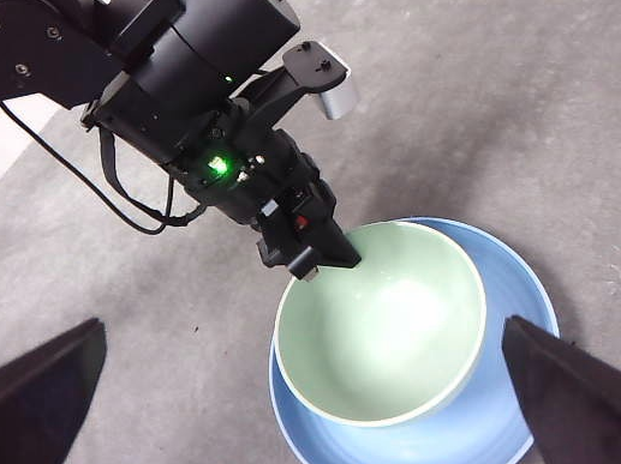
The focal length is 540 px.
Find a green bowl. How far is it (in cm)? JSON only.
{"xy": [378, 338], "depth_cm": 37.6}
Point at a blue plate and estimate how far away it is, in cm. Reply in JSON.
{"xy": [453, 451], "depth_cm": 33.4}
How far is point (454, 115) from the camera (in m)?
0.494
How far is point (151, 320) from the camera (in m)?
0.510
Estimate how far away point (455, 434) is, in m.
0.340
